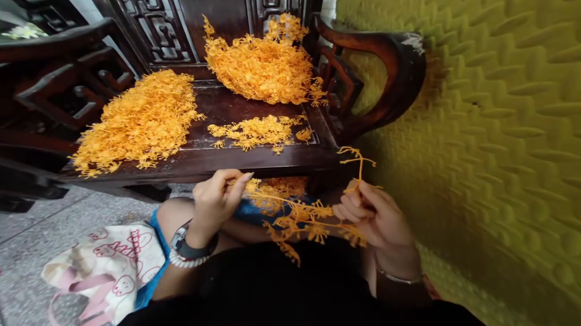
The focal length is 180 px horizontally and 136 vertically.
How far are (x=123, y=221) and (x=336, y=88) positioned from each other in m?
0.858

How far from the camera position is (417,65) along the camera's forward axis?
195 mm

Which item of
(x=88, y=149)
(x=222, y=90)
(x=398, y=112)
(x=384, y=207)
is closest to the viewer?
(x=384, y=207)

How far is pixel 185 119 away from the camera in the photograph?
422 millimetres

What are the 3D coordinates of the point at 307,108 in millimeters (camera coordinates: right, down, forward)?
(50, -212, 501)

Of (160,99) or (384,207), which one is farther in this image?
(160,99)

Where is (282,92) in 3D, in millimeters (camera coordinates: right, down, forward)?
(-22, -254, 458)

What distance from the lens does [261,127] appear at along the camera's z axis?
16.04 inches

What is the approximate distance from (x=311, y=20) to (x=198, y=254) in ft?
2.460

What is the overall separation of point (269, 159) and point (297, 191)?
0.250 m

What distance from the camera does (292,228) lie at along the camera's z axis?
274mm

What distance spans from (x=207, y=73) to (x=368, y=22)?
0.512 m

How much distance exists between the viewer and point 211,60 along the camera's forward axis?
445 millimetres

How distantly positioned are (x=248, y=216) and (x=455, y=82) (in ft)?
2.044

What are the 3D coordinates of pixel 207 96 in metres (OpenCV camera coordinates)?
(-0.271, -0.284, 0.523)

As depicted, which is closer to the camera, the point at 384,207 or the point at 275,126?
the point at 384,207

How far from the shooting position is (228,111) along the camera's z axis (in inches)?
18.84

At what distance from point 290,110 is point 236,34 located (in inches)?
13.38

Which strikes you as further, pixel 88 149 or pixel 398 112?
pixel 88 149

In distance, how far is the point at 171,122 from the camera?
1.255 feet

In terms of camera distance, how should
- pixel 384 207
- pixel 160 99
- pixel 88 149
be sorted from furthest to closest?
pixel 160 99 → pixel 88 149 → pixel 384 207

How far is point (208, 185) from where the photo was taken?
8.21 inches

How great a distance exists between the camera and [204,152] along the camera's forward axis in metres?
0.385
